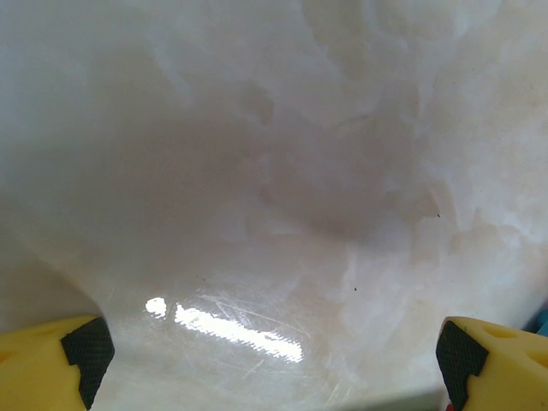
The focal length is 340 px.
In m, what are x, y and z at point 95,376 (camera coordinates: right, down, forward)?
(-0.046, 0.045, 0.089)

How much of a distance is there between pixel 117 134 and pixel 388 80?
0.250 ft

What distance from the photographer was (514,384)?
0.066 meters

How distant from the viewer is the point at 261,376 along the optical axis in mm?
113

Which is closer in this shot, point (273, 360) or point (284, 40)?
point (284, 40)

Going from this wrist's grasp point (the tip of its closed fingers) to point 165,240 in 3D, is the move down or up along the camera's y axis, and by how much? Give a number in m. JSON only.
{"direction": "up", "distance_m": 0.026}

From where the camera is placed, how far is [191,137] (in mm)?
86

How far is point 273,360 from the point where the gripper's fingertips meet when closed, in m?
0.025

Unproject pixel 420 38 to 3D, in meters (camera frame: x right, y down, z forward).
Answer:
(0.045, -0.050, 0.098)

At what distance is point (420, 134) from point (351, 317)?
6.5cm

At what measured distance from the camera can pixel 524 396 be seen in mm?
63

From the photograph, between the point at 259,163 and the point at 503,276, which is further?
the point at 503,276

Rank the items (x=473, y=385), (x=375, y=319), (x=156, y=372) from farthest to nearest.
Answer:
(x=375, y=319) > (x=156, y=372) > (x=473, y=385)

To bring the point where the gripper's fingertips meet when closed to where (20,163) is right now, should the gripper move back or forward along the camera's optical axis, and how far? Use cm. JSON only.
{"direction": "back", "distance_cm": 1.7}

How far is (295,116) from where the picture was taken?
93 millimetres

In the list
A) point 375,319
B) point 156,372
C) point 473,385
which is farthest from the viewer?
point 375,319

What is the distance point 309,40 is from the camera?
0.089 m

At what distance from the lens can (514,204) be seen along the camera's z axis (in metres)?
0.126

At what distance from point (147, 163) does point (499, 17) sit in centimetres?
11.5

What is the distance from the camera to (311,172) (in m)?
0.099

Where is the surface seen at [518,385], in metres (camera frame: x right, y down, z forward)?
(0.048, 0.034, 0.065)

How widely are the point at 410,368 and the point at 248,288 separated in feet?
0.263

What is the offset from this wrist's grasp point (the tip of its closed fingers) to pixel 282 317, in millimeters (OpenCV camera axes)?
(4, 1, 15)

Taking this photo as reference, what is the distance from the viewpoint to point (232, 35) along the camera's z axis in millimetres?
83

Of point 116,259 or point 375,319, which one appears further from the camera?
point 375,319

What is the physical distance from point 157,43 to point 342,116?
0.173 ft

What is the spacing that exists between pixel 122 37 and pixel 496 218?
0.447ft
